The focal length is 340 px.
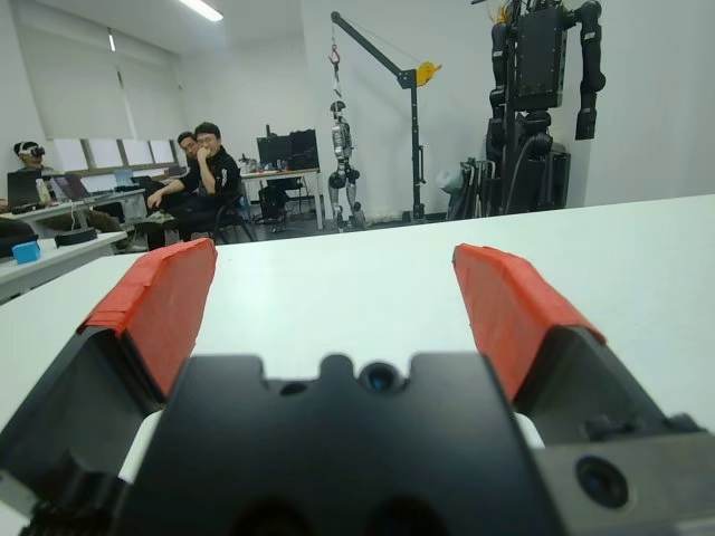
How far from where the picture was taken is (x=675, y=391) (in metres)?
0.202

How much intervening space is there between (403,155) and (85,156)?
3.506 m

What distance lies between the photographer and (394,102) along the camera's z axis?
2851 mm

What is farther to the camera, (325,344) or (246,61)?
(246,61)

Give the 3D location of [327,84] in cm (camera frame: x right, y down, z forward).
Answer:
(-7.3, -172.9, 295.3)

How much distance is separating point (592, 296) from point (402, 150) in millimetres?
2899

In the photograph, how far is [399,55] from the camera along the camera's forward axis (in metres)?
2.801

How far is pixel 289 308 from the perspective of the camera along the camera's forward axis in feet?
1.318

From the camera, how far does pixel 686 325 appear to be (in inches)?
10.50

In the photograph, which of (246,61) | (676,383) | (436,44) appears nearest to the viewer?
(676,383)

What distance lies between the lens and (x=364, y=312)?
365 mm

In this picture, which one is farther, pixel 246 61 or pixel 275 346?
pixel 246 61

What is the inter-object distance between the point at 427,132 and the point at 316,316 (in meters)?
3.022

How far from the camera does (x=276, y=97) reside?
4.462 meters

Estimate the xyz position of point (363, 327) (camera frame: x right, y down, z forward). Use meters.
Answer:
(0.027, 0.046, 0.332)

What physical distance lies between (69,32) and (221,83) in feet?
5.587

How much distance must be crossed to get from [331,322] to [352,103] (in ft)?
9.924

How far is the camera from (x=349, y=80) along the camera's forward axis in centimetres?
286.4

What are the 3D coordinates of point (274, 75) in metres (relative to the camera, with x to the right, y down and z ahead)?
(-0.806, -2.679, 4.374)

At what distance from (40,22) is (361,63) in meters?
3.299

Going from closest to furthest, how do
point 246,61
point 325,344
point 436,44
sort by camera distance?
point 325,344
point 436,44
point 246,61

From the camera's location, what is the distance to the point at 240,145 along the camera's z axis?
15.846ft
